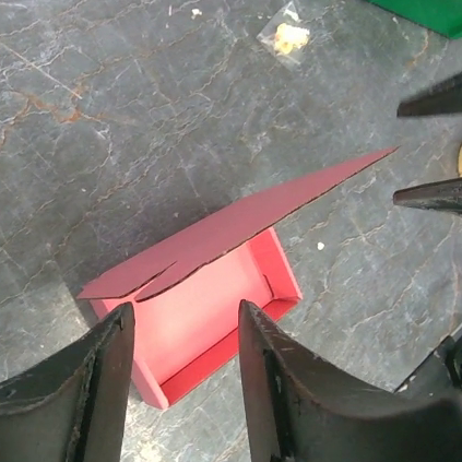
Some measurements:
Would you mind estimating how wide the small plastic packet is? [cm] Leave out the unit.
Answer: 3.6
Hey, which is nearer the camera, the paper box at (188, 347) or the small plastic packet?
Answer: paper box
